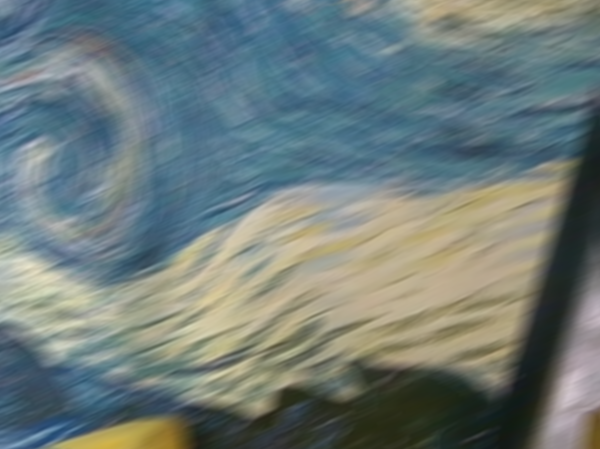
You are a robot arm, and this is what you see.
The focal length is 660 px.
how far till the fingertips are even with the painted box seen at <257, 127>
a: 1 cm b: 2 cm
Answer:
b
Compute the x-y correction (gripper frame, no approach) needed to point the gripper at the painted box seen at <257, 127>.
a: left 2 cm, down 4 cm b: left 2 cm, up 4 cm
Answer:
b
